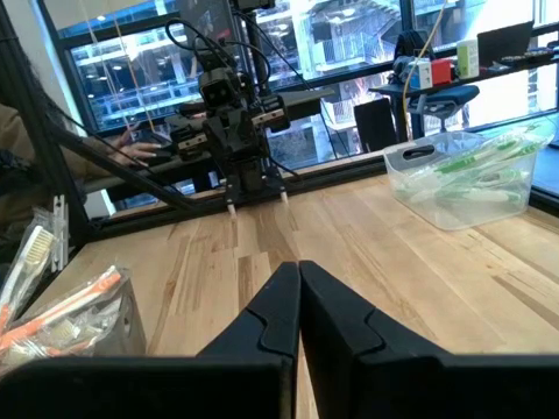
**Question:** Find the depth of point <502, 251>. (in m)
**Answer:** 0.43 m

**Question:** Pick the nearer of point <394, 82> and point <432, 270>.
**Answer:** point <432, 270>

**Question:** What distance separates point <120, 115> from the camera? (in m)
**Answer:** 3.61 m

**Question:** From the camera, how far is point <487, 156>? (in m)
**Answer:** 0.51 m

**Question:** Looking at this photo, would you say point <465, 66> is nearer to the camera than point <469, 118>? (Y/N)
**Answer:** Y

